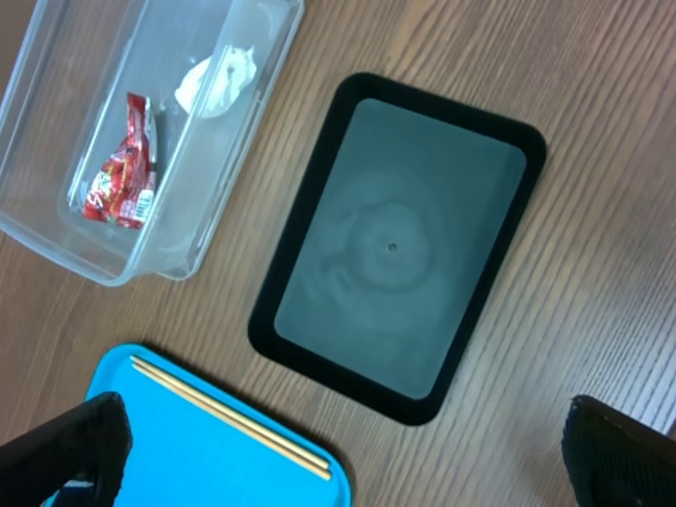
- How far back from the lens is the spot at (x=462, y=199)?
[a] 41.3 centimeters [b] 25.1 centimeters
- a
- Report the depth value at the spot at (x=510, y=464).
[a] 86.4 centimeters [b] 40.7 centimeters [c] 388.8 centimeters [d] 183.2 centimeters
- b
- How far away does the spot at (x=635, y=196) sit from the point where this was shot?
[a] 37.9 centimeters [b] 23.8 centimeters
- a
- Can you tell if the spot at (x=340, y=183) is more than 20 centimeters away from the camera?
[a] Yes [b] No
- a
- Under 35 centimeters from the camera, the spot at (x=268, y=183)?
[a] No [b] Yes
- a
